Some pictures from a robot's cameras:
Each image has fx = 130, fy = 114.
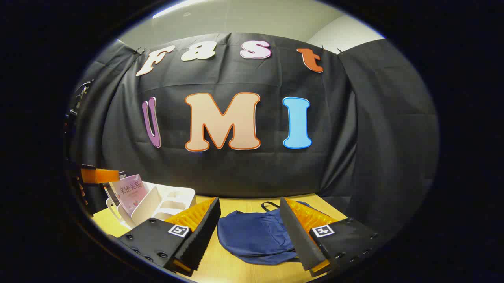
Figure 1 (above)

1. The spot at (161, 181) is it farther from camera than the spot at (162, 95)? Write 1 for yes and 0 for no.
1
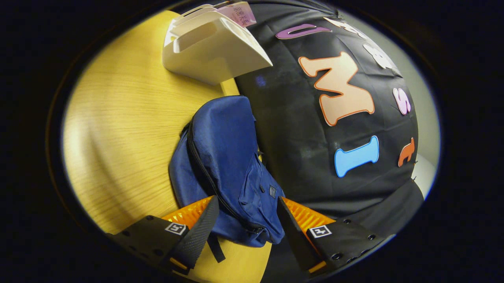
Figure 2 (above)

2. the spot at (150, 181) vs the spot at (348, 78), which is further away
spot at (348, 78)
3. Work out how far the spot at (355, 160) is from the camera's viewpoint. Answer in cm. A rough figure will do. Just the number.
48
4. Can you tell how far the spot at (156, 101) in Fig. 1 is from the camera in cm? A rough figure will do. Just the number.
49
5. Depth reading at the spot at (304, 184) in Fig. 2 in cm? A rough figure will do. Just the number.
59
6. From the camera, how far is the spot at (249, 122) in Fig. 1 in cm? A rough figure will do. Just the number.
60
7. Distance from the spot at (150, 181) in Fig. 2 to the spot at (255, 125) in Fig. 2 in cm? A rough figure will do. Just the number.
52
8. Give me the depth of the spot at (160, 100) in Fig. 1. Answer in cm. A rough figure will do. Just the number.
50
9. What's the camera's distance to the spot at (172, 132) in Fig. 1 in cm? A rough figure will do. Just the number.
54
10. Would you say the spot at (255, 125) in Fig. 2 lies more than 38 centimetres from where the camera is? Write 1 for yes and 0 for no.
1
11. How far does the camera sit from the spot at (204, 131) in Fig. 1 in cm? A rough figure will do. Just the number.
57
